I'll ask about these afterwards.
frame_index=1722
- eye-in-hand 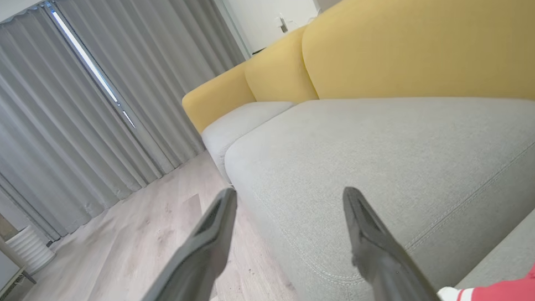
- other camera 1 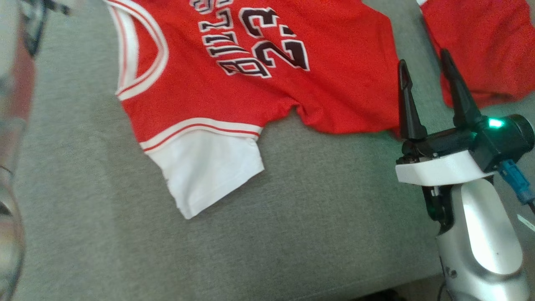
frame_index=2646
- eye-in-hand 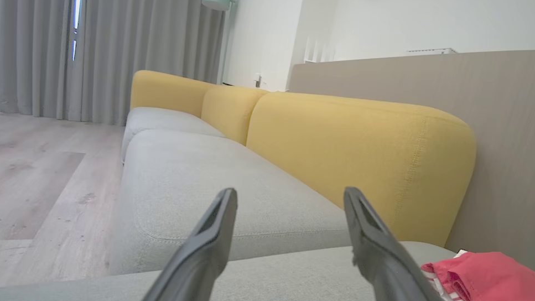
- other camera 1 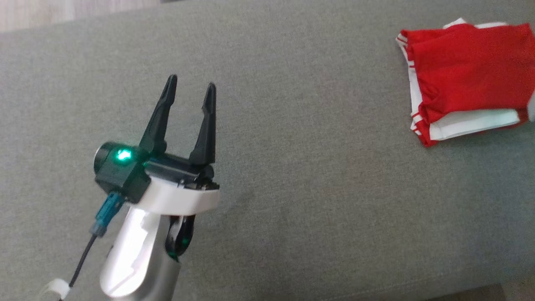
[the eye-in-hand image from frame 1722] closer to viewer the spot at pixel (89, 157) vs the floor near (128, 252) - the floor near (128, 252)
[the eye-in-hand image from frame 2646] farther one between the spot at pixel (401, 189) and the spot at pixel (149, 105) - the spot at pixel (149, 105)
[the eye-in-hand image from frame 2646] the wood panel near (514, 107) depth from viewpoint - 0.70 m
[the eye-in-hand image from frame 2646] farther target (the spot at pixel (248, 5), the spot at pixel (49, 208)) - the spot at pixel (248, 5)
